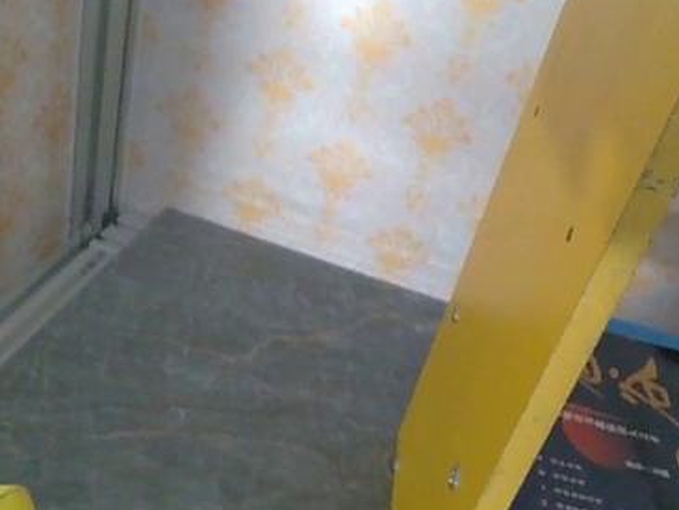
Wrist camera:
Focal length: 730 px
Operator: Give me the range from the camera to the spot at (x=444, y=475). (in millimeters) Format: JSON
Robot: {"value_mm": 350}
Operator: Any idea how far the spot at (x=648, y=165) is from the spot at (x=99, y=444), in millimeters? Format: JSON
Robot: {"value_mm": 383}
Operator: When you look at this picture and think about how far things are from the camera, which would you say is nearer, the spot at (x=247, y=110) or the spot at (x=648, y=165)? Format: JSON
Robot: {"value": "spot at (x=648, y=165)"}
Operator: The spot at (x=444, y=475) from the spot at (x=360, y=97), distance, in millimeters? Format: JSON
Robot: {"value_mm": 364}
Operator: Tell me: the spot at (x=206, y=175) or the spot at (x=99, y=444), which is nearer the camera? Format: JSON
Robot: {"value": "spot at (x=99, y=444)"}
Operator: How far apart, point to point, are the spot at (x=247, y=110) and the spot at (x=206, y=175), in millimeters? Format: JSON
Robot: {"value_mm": 79}
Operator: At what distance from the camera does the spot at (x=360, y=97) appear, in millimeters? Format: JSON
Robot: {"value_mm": 621}
